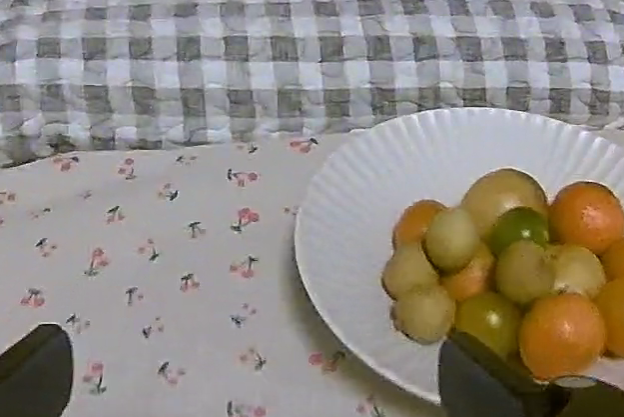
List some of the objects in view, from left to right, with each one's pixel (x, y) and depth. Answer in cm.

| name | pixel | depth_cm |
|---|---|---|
| orange fruit | [411, 227] | 35.7 |
| orange fruit | [475, 278] | 32.7 |
| green fruit | [490, 318] | 30.7 |
| green fruit | [517, 224] | 32.7 |
| green fruit | [523, 273] | 30.1 |
| orange fruit | [565, 333] | 28.0 |

